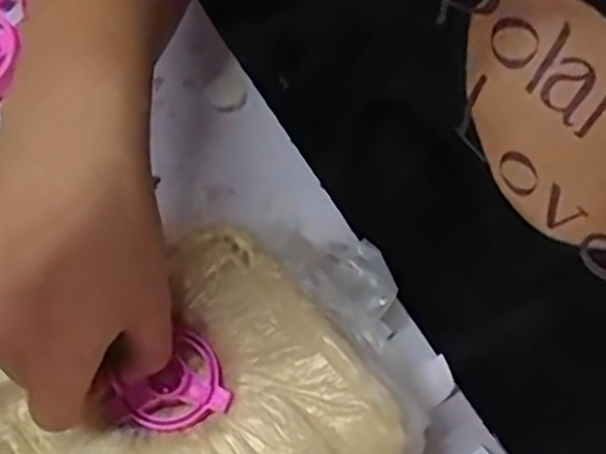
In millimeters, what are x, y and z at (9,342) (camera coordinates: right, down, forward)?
(-107, 42, 242)

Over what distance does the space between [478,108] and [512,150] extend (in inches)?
0.82

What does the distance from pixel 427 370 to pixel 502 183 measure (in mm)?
102

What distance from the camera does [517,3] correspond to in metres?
0.25

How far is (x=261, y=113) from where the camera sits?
41.3cm

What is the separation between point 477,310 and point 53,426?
0.724 ft

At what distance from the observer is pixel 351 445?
0.30 metres

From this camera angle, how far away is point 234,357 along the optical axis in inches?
12.45

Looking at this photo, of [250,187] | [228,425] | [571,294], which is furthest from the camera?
[250,187]

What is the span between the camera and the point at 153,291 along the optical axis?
0.886 feet

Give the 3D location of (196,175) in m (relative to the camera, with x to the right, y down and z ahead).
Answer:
(-0.060, -0.027, 0.397)

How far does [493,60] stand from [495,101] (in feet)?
0.05

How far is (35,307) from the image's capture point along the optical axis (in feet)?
0.78

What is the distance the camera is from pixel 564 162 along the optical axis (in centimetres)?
26.2

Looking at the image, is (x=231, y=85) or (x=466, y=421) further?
(x=231, y=85)

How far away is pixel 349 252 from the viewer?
330mm

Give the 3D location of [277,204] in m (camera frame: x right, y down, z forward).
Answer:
(-0.015, -0.010, 0.380)

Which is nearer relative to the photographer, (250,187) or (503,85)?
(503,85)

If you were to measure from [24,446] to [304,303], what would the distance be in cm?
14.2

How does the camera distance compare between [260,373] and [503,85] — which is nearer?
[503,85]

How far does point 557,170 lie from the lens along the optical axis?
0.27m

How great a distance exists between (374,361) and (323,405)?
0.03 meters

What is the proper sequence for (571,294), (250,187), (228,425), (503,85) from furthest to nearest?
(250,187) → (571,294) → (228,425) → (503,85)
